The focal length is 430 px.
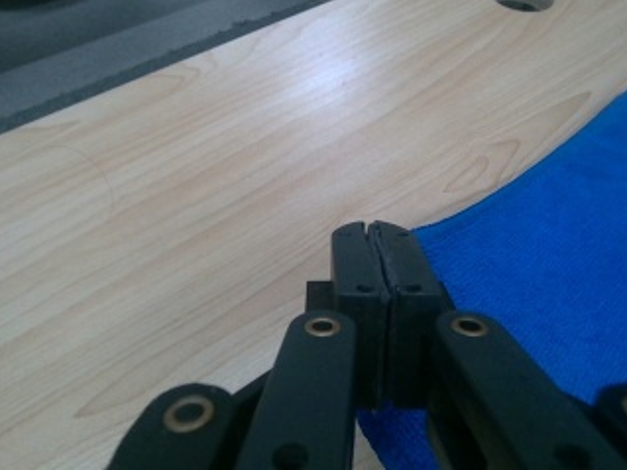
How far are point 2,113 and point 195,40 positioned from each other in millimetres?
566

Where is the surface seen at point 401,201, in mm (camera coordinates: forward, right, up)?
(221, 46, 17)

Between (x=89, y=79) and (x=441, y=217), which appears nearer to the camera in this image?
(x=441, y=217)

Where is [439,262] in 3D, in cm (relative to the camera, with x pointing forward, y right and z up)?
(19.7, 5.9, -1.3)

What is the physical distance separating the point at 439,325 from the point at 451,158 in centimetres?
18.3

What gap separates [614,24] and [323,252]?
0.292 meters

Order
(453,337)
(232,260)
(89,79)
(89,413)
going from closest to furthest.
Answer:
(453,337) < (89,413) < (232,260) < (89,79)

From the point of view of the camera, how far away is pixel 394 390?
83 millimetres

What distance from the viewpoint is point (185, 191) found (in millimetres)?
229

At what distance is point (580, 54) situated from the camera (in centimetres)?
28.8

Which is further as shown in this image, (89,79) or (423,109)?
(89,79)

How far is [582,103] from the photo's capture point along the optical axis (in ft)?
0.855

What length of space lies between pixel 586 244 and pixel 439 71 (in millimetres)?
147

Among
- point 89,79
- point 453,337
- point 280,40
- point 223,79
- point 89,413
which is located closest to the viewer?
point 453,337

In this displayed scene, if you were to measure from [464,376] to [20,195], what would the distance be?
0.249 m

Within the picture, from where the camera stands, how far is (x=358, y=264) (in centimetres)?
9.4

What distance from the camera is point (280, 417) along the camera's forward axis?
54 mm

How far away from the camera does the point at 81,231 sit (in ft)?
0.711

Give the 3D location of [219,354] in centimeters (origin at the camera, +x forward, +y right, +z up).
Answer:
(18.0, -3.9, -5.0)

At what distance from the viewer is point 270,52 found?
0.973ft

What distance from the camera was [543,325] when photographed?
17.9 cm

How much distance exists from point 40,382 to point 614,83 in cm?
35.8

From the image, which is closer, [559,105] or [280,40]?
[559,105]
